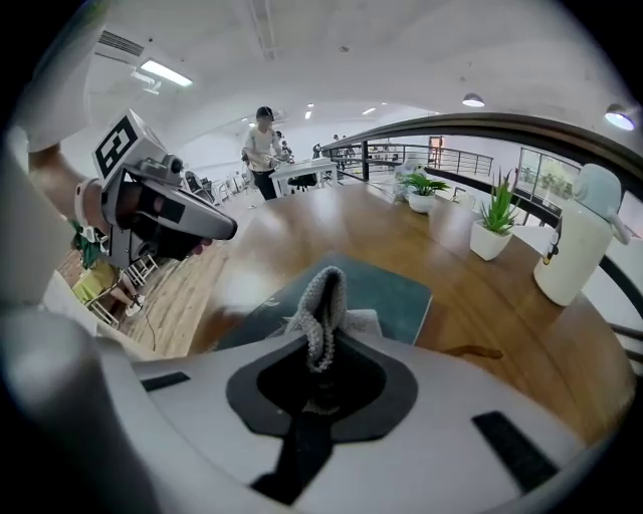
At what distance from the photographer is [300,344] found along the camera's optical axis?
76mm

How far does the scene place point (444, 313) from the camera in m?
0.12

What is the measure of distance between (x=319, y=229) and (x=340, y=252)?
99mm

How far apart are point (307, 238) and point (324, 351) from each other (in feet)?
0.75

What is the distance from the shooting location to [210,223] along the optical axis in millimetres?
129

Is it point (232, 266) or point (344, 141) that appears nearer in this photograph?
point (232, 266)

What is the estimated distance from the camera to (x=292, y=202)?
523 millimetres

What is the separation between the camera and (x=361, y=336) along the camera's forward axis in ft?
0.28

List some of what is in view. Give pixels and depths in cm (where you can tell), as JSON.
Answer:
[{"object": "notebook", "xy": [393, 296], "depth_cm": 13.8}, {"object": "person", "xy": [264, 140], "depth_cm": 151.0}, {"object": "cloth", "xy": [319, 300], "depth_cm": 9.8}, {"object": "white jug", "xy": [582, 247]}]

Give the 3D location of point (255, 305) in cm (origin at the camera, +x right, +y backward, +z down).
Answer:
(-8.3, -17.2, 6.1)

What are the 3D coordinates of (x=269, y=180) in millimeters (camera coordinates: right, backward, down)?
(-722, -1858, -1012)

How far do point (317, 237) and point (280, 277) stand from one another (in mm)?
114

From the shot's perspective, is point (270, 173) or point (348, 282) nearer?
point (348, 282)

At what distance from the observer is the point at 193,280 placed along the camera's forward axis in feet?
4.81

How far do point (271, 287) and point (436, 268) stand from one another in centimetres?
22.1

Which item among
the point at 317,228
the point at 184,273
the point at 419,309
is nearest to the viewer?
the point at 419,309

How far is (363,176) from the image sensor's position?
4.051ft

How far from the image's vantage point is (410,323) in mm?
113
